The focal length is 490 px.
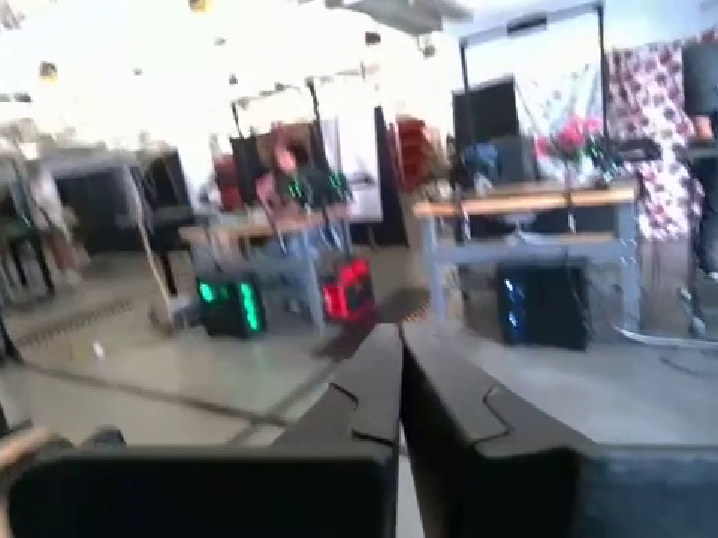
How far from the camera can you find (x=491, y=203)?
113.61 inches

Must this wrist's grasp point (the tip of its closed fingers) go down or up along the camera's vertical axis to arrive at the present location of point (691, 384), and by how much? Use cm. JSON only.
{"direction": "down", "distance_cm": 53.6}

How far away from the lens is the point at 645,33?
344.5cm

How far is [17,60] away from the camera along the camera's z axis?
4.316 metres

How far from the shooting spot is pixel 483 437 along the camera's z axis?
60 millimetres

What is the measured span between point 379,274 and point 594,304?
7.173 feet

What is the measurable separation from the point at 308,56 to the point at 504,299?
2975 millimetres

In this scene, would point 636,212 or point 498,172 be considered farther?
point 498,172

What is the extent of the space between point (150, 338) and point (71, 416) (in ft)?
3.858

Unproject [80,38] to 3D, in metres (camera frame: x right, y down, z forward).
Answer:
(-2.567, -2.125, 4.354)

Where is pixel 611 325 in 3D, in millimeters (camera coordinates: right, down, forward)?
(1517, 338, 2961)

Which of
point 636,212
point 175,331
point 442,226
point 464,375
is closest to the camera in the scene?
point 464,375

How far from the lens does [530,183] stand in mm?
3186

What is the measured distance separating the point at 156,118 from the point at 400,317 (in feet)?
10.021

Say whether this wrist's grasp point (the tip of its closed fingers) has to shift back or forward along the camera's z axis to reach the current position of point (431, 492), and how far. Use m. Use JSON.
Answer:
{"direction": "back", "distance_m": 0.032}

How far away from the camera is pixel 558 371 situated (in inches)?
103.25

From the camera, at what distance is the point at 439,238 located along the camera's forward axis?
322.4 cm

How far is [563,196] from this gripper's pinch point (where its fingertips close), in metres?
2.904

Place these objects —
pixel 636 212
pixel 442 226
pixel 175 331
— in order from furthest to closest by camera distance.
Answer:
pixel 175 331
pixel 442 226
pixel 636 212

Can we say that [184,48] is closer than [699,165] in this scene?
No

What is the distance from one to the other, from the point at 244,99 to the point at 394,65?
1444 mm

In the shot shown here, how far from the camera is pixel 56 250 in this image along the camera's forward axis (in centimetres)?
477.1

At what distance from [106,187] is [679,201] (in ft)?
16.205

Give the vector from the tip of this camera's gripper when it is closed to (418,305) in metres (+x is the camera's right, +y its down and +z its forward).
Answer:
(0.444, 0.263, 3.651)

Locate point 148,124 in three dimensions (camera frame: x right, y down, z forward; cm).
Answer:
(-202.7, -139.1, 460.9)

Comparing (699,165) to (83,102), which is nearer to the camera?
(699,165)

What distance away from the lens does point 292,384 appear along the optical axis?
9.462 feet
